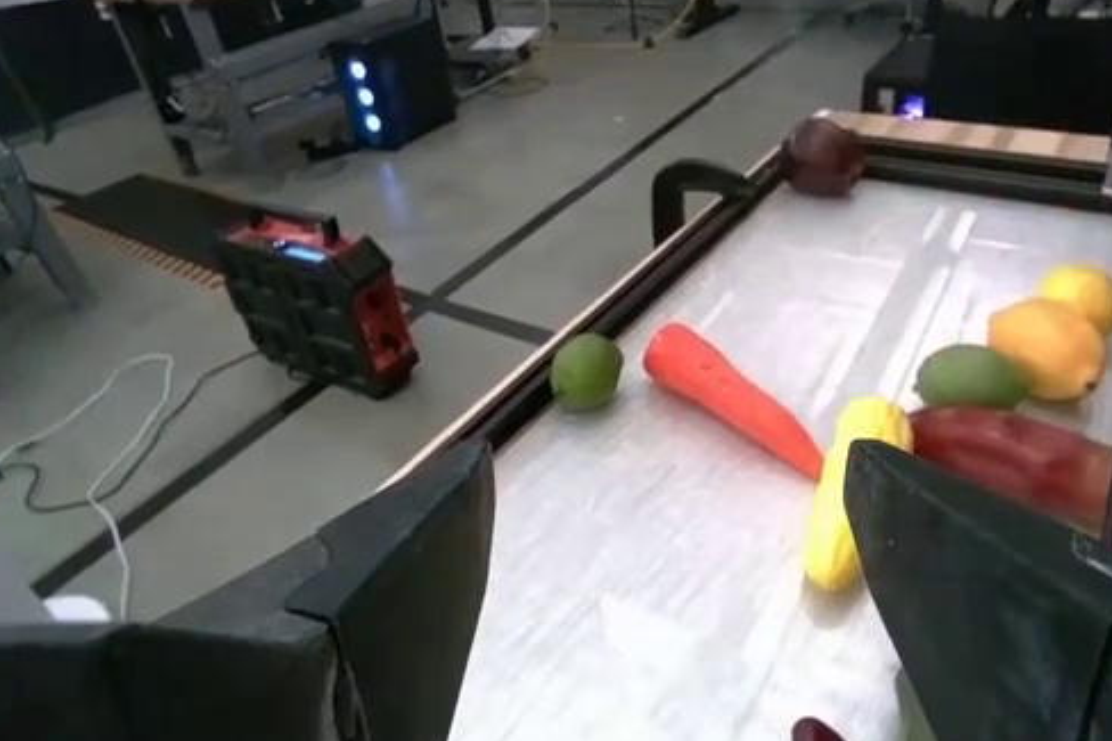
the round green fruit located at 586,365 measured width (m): 0.045
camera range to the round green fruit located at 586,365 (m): 0.480
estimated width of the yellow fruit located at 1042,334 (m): 0.063
